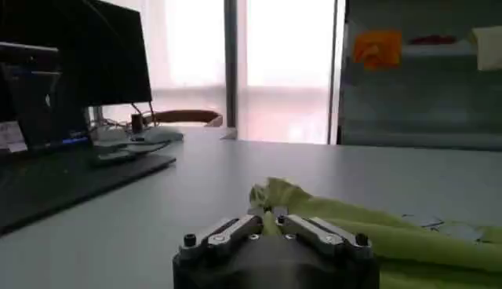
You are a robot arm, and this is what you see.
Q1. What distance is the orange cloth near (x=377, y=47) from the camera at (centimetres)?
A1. 105.2 centimetres

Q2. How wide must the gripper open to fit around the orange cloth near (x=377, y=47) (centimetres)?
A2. 18.2 centimetres

